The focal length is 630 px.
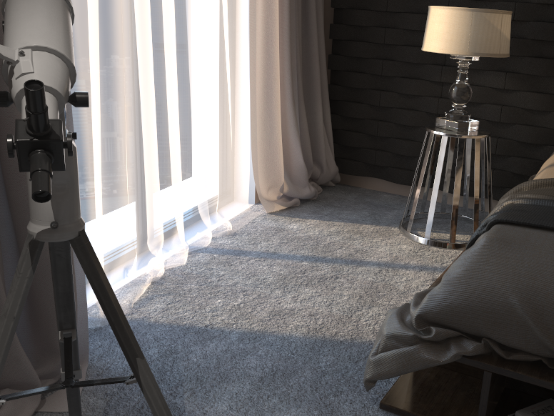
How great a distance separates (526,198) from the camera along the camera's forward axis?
2.09 m

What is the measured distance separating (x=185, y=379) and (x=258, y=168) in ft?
5.89

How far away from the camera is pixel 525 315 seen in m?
1.66

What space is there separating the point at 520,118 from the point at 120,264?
2.43m

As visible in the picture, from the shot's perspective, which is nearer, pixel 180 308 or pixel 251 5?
pixel 180 308

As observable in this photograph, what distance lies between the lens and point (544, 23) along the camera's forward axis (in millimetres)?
3408

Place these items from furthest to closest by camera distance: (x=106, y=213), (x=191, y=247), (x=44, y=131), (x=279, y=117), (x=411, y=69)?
(x=411, y=69)
(x=279, y=117)
(x=191, y=247)
(x=106, y=213)
(x=44, y=131)

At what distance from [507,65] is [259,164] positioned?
159cm

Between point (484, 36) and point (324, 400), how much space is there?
1.97 metres

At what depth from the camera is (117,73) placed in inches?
94.8

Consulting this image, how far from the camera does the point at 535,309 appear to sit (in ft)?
5.43

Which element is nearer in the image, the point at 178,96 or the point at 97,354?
the point at 97,354

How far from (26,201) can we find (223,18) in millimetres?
1593

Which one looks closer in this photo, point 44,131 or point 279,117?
point 44,131

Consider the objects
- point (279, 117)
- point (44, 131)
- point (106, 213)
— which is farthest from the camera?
point (279, 117)

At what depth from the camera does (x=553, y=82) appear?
11.4 ft

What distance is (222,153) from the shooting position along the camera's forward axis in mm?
3359

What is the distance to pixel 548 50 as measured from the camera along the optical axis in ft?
11.4

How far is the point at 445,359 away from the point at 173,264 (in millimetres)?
1591

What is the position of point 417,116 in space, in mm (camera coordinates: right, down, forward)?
(905, -585, 3958)

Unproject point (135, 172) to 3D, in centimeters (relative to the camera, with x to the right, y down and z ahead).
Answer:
(-57, -14, 265)

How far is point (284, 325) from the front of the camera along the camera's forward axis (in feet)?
8.08

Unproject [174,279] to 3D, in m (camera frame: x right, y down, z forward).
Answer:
(-0.45, 0.31, 2.86)
